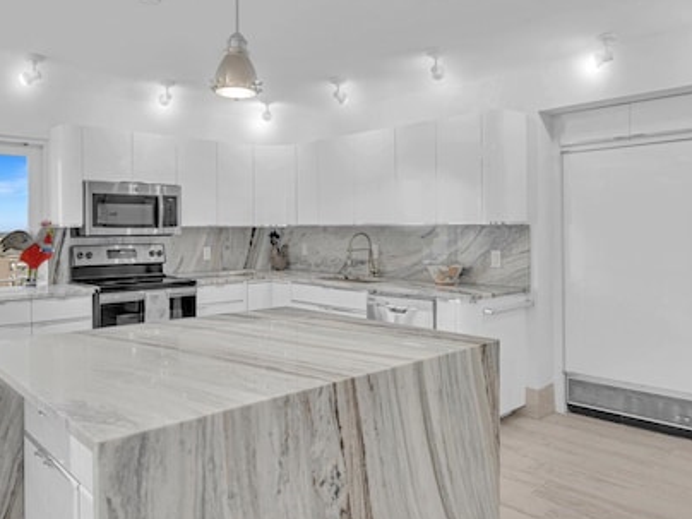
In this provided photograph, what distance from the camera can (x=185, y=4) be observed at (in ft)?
10.1

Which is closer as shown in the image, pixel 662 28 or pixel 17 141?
pixel 662 28

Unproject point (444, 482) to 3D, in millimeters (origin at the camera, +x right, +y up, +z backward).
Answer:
(339, -767, -2058)

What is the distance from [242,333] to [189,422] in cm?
102

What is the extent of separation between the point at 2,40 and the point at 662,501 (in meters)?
4.52

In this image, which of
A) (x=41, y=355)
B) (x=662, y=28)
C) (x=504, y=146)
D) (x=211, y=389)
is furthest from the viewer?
(x=504, y=146)

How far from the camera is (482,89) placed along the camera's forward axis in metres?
4.46

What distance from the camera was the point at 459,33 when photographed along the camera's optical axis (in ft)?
11.6

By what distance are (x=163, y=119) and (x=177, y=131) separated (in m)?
0.16

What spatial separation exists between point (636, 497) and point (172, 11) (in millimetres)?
3522

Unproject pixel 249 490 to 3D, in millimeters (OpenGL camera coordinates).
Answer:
(-251, -595, -1533)

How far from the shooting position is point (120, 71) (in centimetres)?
438

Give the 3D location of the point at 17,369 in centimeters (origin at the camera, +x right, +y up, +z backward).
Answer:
(-103, -34, -184)

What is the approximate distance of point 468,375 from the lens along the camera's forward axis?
83.9 inches

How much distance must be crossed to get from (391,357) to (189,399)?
0.74 m

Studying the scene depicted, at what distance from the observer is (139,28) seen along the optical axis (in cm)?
343

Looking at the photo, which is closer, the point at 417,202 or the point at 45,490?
the point at 45,490

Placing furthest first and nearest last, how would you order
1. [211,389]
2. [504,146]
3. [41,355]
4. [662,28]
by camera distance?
1. [504,146]
2. [662,28]
3. [41,355]
4. [211,389]

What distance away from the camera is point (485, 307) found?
3.89 meters

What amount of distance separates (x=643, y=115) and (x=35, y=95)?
14.5 feet

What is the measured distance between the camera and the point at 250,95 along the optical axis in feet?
7.83

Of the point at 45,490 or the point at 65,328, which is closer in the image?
the point at 45,490

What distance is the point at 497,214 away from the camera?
4090 mm
